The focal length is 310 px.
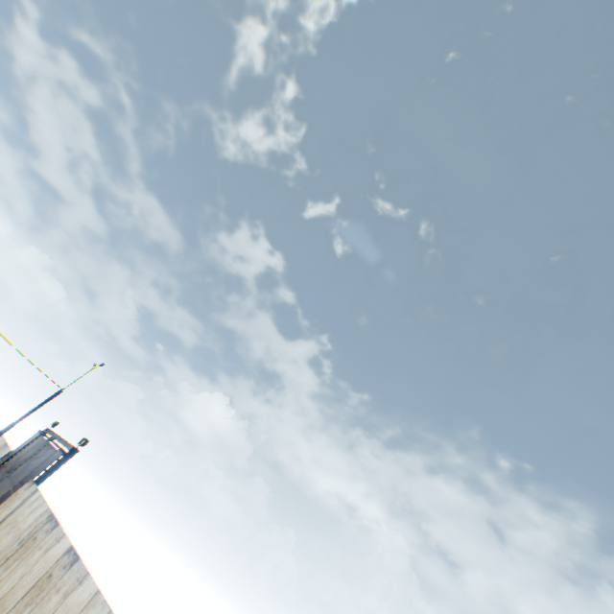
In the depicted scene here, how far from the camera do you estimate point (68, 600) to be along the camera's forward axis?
32.1 ft

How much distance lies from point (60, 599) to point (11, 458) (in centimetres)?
2381

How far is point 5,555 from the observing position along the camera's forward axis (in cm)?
1352

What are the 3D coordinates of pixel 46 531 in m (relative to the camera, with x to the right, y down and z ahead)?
(-11.54, 9.97, 13.60)

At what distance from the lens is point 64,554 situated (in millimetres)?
11719

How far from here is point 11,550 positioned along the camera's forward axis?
13.7 m

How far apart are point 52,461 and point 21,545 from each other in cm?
796

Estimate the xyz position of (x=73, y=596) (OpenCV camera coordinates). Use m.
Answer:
(-7.48, 9.26, 9.83)

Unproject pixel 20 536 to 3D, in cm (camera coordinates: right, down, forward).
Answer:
(-1330, 1067, 1426)

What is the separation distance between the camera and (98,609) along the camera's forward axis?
29.5ft

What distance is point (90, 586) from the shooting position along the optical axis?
984 centimetres

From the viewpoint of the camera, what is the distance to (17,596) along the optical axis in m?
11.0

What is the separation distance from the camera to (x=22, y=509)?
53.8 feet

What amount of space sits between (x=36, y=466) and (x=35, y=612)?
48.9ft

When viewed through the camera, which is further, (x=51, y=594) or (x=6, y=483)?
(x=6, y=483)

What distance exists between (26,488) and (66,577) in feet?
38.2

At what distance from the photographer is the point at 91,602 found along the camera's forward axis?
9.29 meters

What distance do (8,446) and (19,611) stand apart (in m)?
25.2

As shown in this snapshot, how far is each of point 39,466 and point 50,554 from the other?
1165cm
